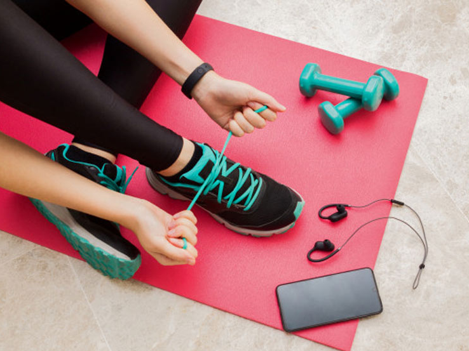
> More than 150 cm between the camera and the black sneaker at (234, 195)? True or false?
False
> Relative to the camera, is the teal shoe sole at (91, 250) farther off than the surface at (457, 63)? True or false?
False
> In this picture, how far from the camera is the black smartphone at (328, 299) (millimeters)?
Depth: 906 mm.
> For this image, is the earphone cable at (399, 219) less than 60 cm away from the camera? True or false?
False
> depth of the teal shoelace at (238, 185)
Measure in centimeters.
Roughly 86.7 cm from the viewpoint.
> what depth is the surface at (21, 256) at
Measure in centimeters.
Approximately 94.6 cm.
